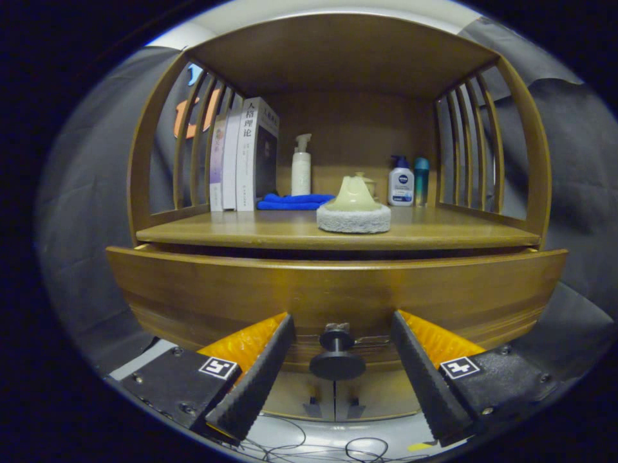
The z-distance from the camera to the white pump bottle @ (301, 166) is 45.7 cm.
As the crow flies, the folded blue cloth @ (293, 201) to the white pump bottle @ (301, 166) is 13.2 cm.
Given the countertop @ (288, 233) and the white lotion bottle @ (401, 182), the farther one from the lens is the white lotion bottle.
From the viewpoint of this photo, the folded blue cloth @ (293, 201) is 38.1 cm away.
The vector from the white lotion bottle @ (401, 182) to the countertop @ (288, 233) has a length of 37.0 cm.
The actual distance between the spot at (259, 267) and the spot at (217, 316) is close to 8.1 cm.
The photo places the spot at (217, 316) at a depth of 16.6 cm.
